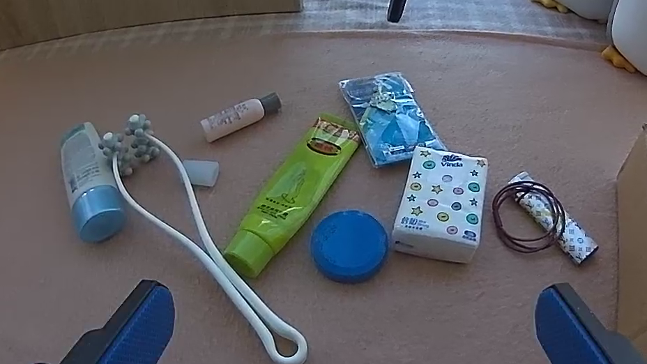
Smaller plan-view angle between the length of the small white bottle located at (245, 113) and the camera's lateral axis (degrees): 31°
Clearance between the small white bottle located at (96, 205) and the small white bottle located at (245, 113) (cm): 8.5 centimetres
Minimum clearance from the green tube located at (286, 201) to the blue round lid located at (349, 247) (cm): 1.0 centimetres
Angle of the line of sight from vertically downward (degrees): 38°
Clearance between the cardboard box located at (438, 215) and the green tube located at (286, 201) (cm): 5.4 centimetres
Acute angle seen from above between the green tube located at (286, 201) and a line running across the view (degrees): 62°
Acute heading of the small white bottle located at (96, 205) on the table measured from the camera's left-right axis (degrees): 55°
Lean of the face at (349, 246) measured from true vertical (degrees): 89°
